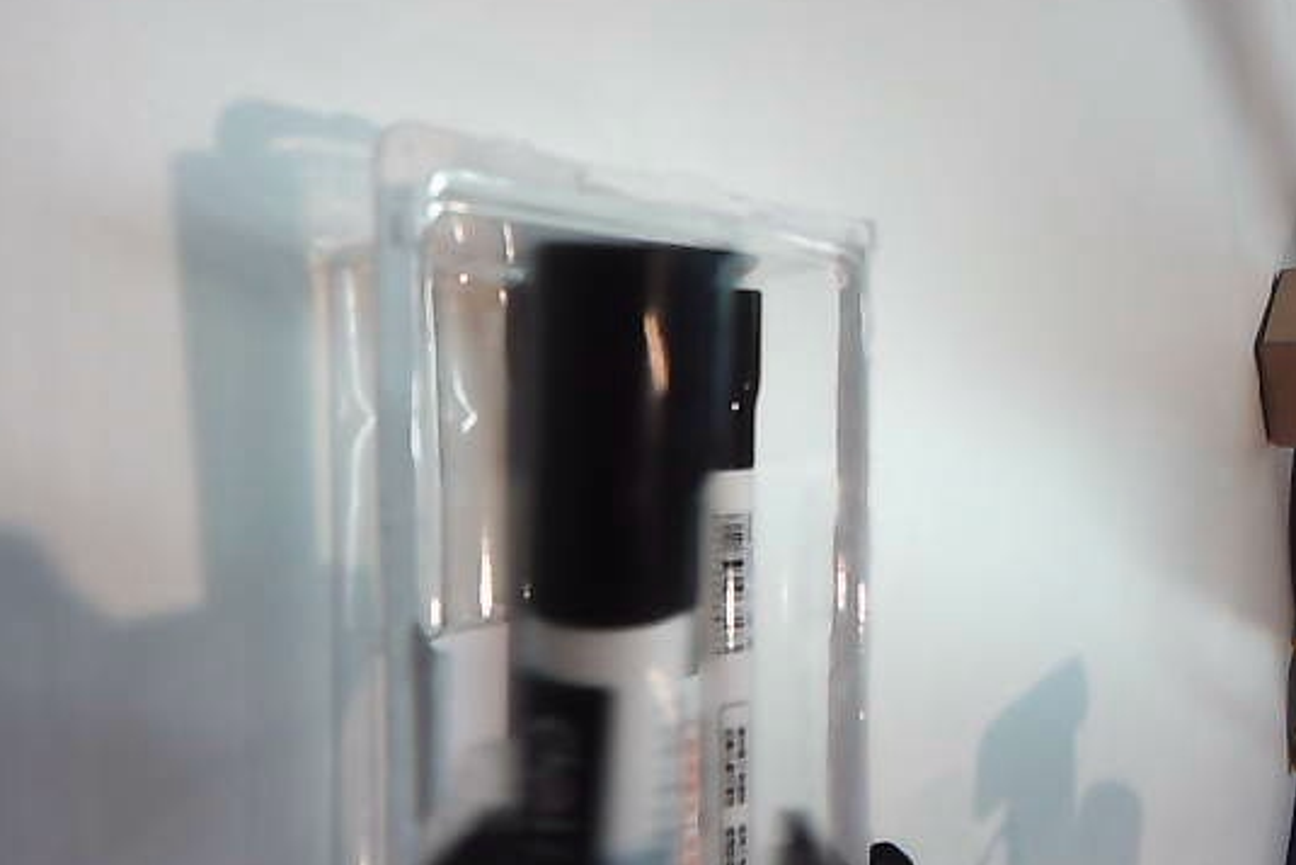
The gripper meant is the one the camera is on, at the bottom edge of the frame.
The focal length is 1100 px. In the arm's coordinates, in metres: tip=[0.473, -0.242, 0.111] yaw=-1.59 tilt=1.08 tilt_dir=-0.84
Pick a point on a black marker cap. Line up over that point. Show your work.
Black marker cap: at (618, 323)
Where the gripper would land: (228, 758)
Offset right in the picture: about 0.041 m
Offset up in the picture: about 0.059 m
Picture right, in the arm's axes = (cos(yaw), sin(yaw)) = (cos(-1.59), sin(-1.59)) = (-0.019, -1.000)
Picture up, in the arm's axes = (-sin(yaw), cos(yaw)) = (1.000, -0.019)
Move = offset right * picture right + offset up * picture up = 0.041 * (-0.019, -1.000) + 0.059 * (1.000, -0.019) = (0.058, -0.042) m
New position = tip + move = (0.473, -0.242) + (0.058, -0.042) = (0.531, -0.284) m
Length of the move = sqrt(0.058^2 + (-0.042)^2) = 0.072 m
Lined up to begin with (within 0.02 m)? 0.072 >= 0.02, so no
